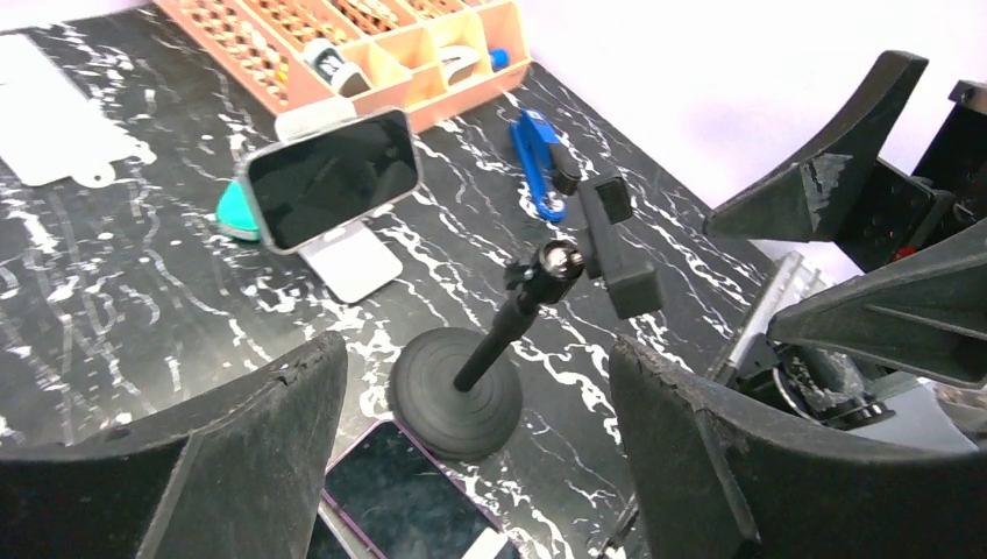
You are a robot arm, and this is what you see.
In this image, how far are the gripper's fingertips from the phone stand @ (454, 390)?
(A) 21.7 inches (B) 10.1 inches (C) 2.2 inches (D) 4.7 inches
(B)
